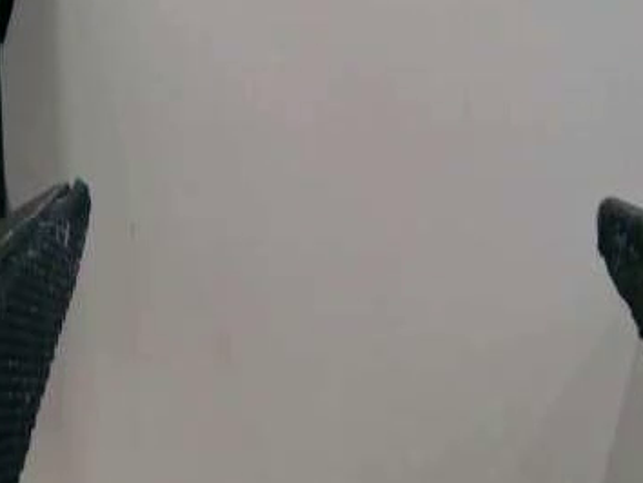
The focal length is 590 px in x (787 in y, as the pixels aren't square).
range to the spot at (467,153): 28.0 inches
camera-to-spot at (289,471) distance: 27.2 inches
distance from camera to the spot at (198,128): 24.6 inches
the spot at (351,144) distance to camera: 26.5 inches
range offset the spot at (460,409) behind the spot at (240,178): 3.8 inches
